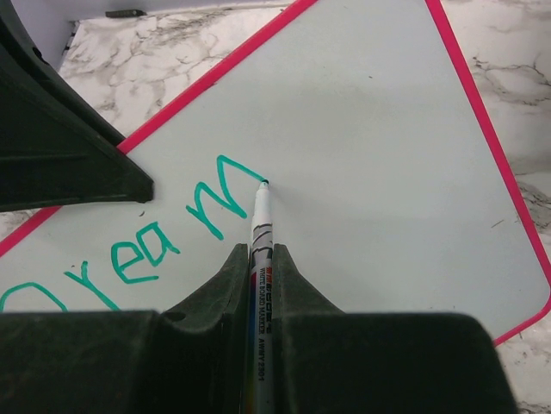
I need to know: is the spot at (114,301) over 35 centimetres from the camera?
no

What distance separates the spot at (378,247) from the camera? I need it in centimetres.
About 21.3 centimetres.

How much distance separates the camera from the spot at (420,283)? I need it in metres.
It's about 0.226 metres away.

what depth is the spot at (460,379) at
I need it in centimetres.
3.5 centimetres or so.

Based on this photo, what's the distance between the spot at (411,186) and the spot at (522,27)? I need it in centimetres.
The distance is about 27.9 centimetres.

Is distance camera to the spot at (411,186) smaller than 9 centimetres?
no

